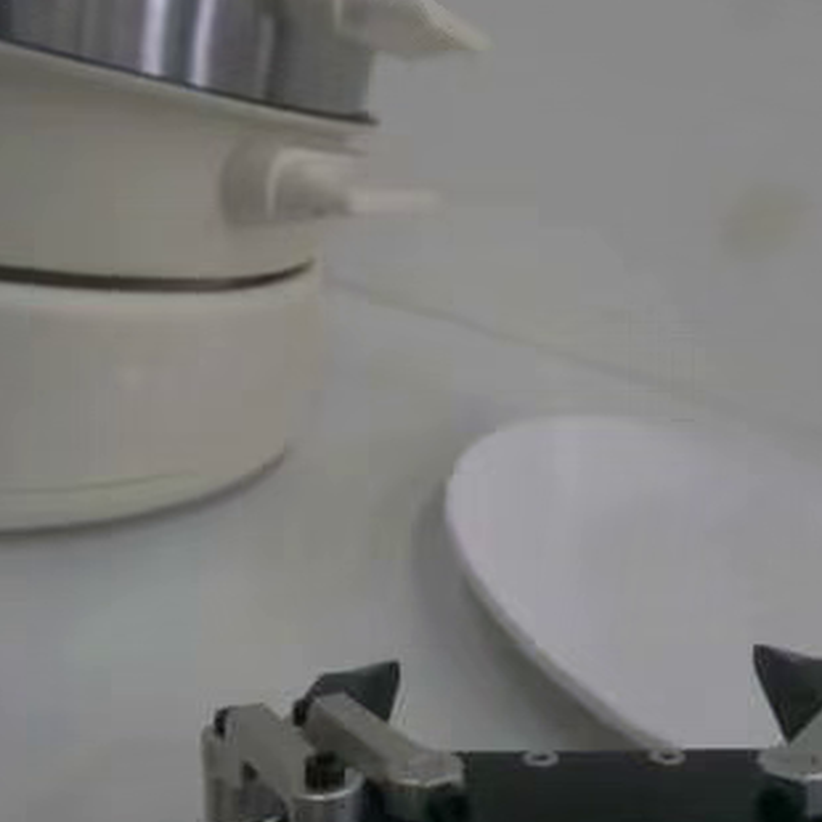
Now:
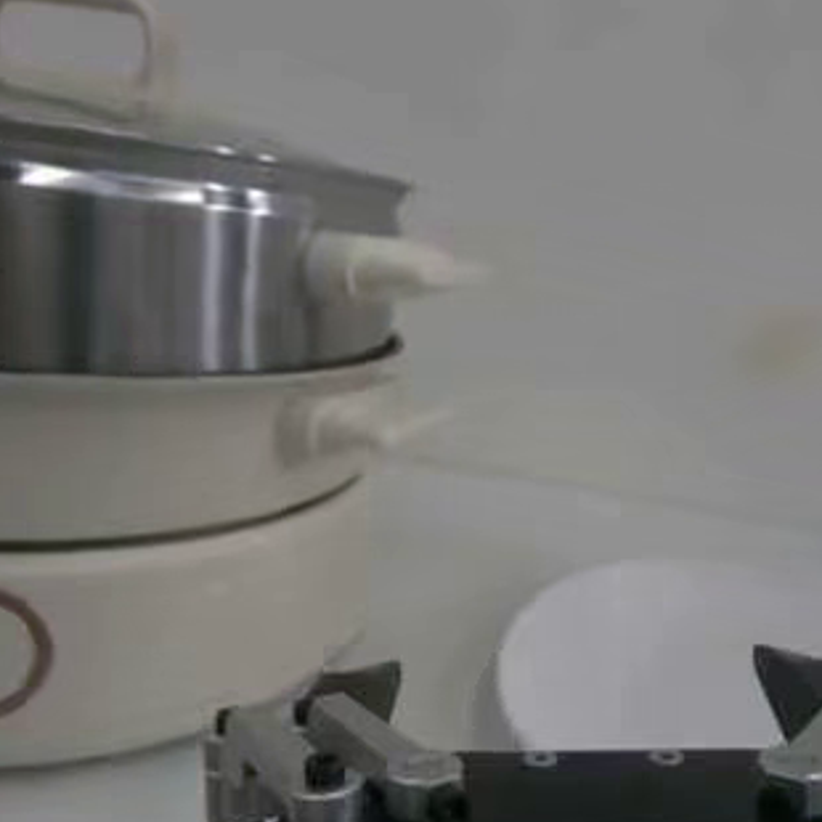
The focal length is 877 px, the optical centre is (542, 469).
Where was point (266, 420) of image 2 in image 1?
[215, 157]
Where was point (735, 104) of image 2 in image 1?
out of view
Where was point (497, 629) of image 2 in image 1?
[439, 469]
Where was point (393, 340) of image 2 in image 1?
[361, 116]
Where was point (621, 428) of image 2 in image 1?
[583, 292]
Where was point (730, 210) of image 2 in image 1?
[734, 69]
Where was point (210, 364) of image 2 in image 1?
[151, 66]
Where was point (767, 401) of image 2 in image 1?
[739, 285]
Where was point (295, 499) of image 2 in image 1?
[238, 270]
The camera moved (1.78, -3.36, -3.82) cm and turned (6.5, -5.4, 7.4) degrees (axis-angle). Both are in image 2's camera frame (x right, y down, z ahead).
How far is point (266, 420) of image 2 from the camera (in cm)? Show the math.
Match in image 1: (215, 157)
Lens distortion: small
Without the rotation = (215, 157) rotated by (-6.5, 5.4, -7.4) degrees = (286, 309)
Parallax in y = 309 - 420 = -111 px
Pixels from centre = 309 - 469 = -160 px
Depth = (focal length × move down - pixels from centre × move ahead) / parallax = (877 × (-3.36) - (-160) × (-3.82)) / (-111) = (-2946.72 - 611.2) / (-111) = -3557.92 / (-111) = 32.1 cm
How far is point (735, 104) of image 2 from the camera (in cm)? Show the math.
Match in image 1: out of view, so can't triangulate
Depth by eye ≈ 65.7 cm
